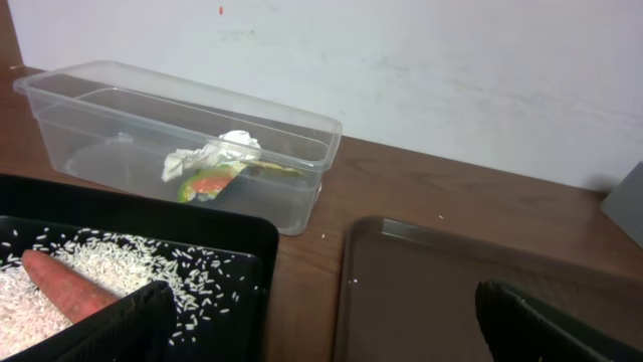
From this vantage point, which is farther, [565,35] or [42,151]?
[565,35]

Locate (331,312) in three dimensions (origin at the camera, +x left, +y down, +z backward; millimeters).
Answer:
(-6, 114, -286)

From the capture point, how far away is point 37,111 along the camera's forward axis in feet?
1.035

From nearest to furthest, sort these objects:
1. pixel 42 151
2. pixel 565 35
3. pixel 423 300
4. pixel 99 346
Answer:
pixel 99 346 < pixel 423 300 < pixel 42 151 < pixel 565 35

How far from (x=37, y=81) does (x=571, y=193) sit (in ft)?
2.697

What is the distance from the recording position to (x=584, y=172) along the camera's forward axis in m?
0.633

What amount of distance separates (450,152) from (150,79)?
51.7 centimetres

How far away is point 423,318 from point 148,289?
27.2 cm

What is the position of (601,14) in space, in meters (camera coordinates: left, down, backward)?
(-0.428, -0.258, -0.500)

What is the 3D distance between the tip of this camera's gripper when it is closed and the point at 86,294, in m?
0.210

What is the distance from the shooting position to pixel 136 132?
1.032 feet

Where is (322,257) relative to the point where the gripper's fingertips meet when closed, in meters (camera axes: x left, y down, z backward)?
(0.002, 0.045, -0.243)

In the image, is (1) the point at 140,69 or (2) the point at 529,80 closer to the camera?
(1) the point at 140,69

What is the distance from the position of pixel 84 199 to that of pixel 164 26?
373mm

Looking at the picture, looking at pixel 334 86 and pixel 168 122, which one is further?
pixel 334 86

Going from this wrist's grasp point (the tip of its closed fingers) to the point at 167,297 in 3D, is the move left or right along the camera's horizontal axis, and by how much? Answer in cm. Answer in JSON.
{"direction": "left", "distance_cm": 4.5}

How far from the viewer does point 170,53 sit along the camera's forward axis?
56.0 cm

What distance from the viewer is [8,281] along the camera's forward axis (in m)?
0.244

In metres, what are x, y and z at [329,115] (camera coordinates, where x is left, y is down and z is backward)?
(-0.008, -0.122, -0.600)

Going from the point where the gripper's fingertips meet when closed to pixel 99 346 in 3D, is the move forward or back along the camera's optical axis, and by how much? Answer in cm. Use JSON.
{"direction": "back", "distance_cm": 2.7}

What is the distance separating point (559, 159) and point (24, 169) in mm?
826

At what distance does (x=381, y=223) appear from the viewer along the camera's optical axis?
396 millimetres

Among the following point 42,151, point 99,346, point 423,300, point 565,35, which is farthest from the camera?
point 565,35

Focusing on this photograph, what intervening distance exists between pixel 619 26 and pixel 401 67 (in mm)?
338

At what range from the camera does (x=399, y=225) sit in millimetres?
394

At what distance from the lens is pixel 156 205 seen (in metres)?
0.294

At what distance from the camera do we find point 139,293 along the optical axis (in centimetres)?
8.3
